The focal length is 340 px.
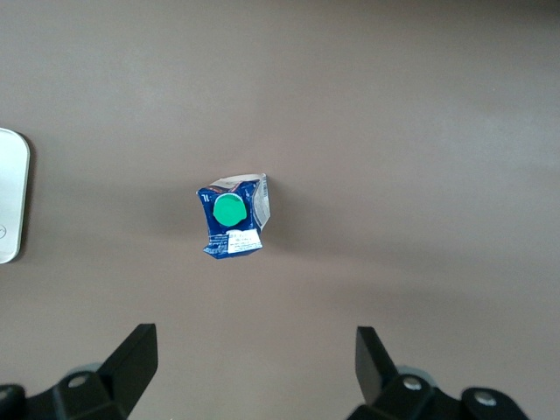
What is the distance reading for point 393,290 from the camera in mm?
568

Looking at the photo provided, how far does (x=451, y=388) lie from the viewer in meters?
0.596

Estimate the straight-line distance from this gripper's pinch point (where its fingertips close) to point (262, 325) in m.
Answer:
0.440

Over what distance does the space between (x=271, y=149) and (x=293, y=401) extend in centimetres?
44.7

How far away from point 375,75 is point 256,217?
0.976ft

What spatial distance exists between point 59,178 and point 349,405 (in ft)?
2.068

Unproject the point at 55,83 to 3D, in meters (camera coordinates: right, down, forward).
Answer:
(-0.349, -0.197, 0.517)

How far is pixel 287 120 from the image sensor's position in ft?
1.717

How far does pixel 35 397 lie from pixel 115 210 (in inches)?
19.14

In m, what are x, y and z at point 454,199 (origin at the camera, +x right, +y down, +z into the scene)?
(0.277, -0.018, 0.541)

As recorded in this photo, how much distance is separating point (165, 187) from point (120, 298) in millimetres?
211

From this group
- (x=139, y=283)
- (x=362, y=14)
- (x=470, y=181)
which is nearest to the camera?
(x=362, y=14)

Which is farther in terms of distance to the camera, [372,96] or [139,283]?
[139,283]

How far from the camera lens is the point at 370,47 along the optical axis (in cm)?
50.4

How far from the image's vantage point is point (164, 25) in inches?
19.75

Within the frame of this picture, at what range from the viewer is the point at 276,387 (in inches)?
23.67

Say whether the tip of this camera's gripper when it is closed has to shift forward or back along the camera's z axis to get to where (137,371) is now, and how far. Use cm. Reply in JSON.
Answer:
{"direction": "back", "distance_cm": 3.4}

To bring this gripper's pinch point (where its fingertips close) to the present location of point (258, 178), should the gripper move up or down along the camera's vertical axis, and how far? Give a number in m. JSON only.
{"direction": "up", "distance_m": 0.111}

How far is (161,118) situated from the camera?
20.65 inches

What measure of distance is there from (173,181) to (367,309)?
0.386 m

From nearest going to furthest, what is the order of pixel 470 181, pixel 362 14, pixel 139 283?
pixel 362 14, pixel 470 181, pixel 139 283

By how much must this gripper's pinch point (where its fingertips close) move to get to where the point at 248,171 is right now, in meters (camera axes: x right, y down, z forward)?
(-0.043, -0.124, 0.373)

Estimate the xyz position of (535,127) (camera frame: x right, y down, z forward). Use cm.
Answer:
(39.3, -13.1, 52.1)

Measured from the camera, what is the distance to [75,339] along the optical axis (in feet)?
1.934

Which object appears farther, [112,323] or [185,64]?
[112,323]

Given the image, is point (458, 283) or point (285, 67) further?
point (458, 283)

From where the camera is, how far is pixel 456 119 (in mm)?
520
